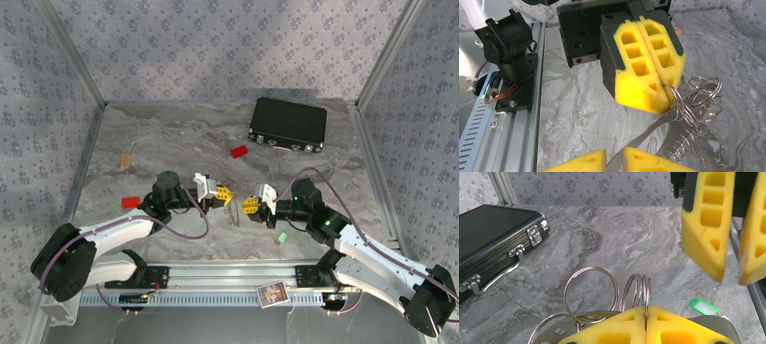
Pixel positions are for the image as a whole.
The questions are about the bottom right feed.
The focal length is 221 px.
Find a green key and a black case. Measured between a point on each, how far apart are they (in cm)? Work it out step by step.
Green key: at (704, 306), depth ≈ 33.4 cm
Black case: at (493, 243), depth ≈ 39.3 cm
Gap across the image ≈ 37.6 cm
Depth gap = 39.3 - 33.4 = 5.9 cm
Total distance = sqrt(gap across the image^2 + depth gap^2) = sqrt(37.6^2 + 5.9^2) = 38.1 cm
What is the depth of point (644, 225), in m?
0.555
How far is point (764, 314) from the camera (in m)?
0.322
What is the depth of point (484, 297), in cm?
37.3
